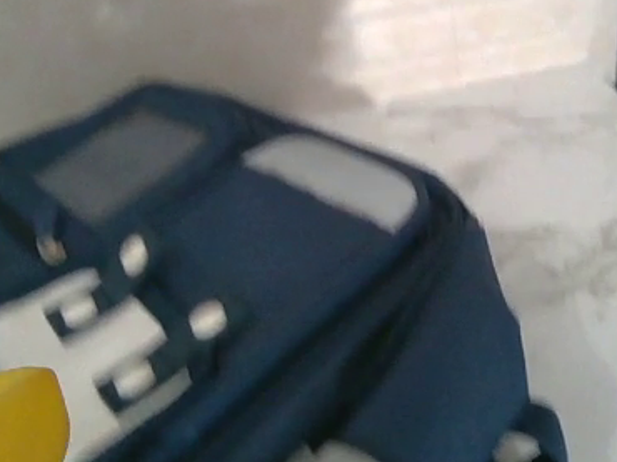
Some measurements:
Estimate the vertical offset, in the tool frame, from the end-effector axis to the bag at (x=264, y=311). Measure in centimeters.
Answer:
down 8.9
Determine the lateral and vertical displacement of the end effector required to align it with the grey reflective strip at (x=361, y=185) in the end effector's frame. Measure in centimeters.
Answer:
left 1.4 / down 6.8
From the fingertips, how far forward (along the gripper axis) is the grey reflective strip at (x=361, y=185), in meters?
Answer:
0.200
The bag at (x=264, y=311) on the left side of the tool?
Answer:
yes
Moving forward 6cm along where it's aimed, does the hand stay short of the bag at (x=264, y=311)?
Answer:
yes
